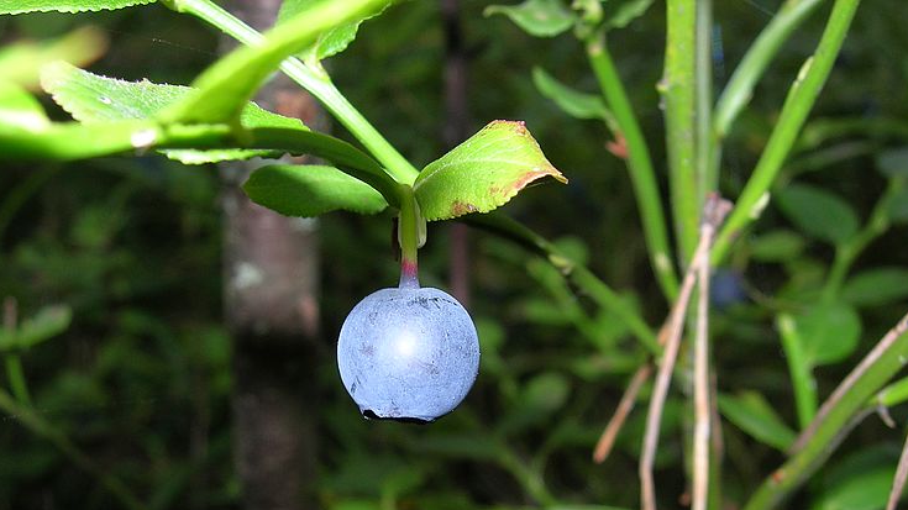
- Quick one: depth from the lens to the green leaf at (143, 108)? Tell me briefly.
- Roughly 75 millimetres.
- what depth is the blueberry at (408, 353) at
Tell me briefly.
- About 90 millimetres.
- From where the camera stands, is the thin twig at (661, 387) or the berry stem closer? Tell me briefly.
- Should be the berry stem.
